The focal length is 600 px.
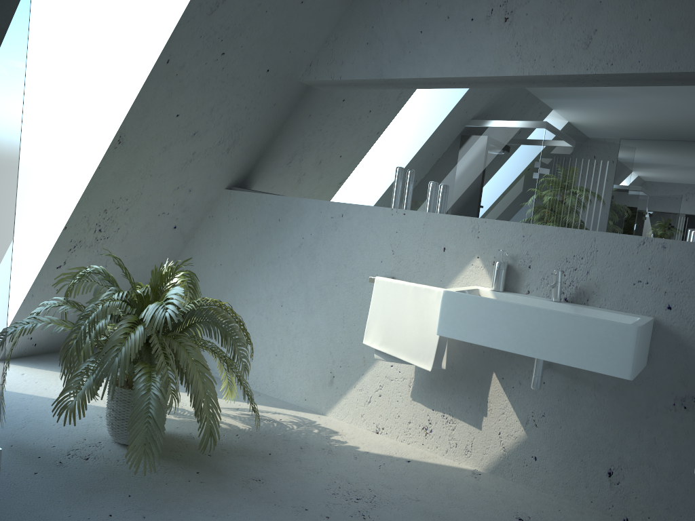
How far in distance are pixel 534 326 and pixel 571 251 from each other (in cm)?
51

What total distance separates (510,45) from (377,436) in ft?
6.88

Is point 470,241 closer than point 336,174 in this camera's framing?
Yes

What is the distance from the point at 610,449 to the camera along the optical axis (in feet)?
8.62

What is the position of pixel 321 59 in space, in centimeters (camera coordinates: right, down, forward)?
(-15, -116, 348)

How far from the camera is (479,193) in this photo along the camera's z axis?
3078mm

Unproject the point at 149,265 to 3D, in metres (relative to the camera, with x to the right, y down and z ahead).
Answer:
(-1.32, 0.03, 4.02)

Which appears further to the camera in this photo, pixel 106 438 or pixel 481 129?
pixel 481 129

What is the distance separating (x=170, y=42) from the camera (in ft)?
9.27

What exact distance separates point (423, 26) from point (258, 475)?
2.34 meters

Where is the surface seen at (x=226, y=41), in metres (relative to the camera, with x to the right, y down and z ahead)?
(-0.61, -1.10, 3.03)

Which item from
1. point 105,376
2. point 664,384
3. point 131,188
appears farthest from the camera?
point 131,188

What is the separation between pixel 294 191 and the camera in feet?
12.3

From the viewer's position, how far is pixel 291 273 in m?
3.60

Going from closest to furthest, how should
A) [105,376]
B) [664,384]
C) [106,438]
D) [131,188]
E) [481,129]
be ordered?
1. [105,376]
2. [664,384]
3. [106,438]
4. [481,129]
5. [131,188]

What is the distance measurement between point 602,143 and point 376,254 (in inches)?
49.0

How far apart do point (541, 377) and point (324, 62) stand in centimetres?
210

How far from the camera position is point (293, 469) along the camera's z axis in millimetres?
2711

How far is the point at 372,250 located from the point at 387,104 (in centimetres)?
83

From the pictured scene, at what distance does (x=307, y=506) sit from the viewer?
240 centimetres

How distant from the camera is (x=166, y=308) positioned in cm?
246

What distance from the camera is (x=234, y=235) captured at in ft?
12.7

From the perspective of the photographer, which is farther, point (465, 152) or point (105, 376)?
point (465, 152)
